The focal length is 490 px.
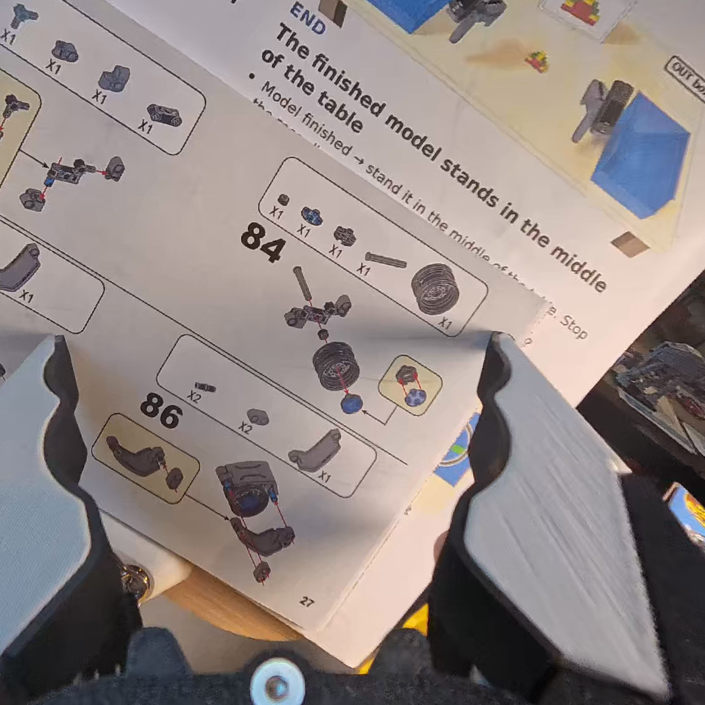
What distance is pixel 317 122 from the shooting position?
13.8 centimetres

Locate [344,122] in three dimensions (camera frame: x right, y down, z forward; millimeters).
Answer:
(-4, -63, 139)

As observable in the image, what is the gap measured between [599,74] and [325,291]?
0.094m

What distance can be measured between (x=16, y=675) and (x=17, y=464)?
1.41 inches

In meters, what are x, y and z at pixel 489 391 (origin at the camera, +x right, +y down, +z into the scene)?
(0.032, 0.010, 0.126)

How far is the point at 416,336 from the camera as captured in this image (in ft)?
0.482

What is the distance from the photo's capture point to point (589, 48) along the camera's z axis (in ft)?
0.479

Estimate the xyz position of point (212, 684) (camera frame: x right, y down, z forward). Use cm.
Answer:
(-1.5, 3.5, 4.9)

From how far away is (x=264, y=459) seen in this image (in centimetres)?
14.4

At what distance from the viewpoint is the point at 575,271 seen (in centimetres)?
15.3

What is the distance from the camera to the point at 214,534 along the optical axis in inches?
5.70

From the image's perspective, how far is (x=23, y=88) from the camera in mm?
121

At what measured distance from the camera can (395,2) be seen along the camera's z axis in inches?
5.39

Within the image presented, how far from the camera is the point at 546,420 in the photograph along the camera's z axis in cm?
10.2
